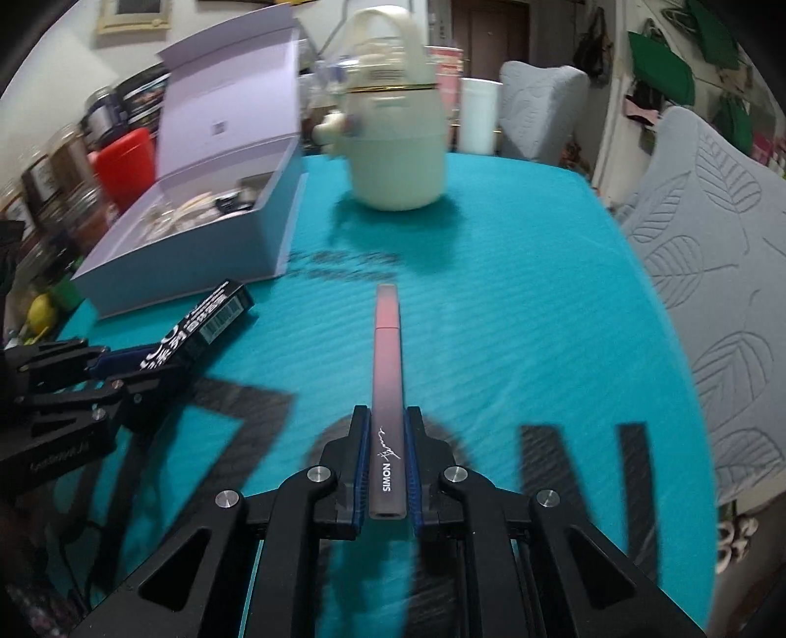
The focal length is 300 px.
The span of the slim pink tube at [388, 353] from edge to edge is 1.3 centimetres.
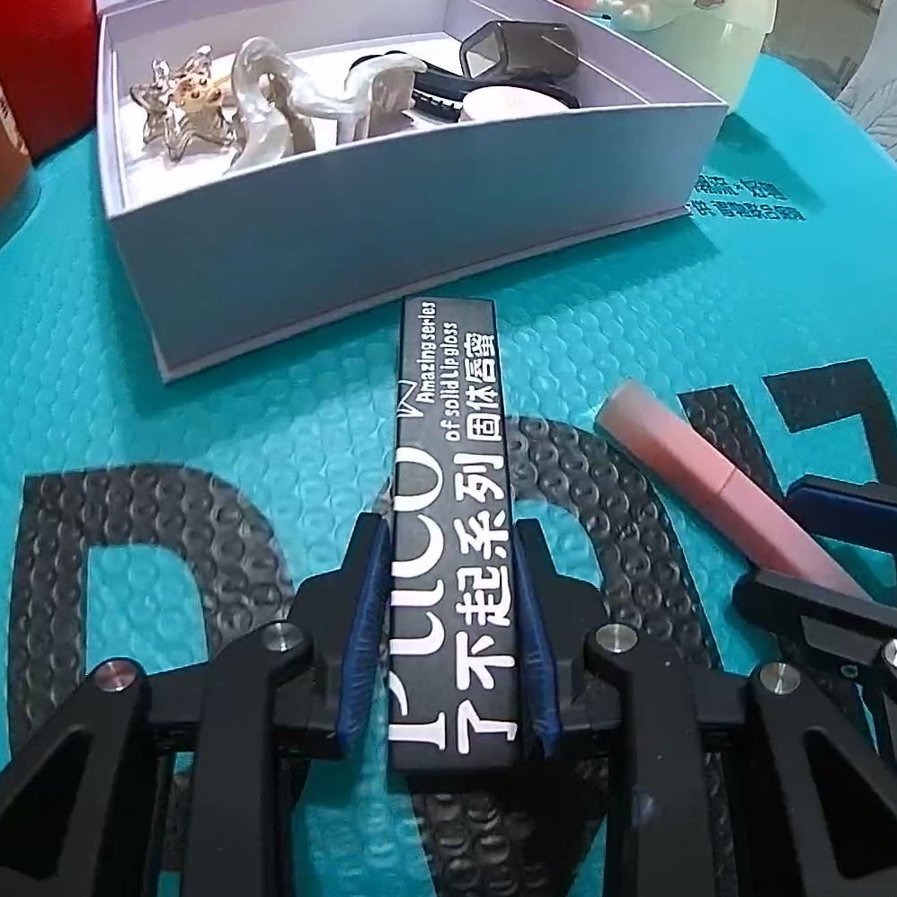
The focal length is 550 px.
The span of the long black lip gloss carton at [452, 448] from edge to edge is 2.3 centimetres.
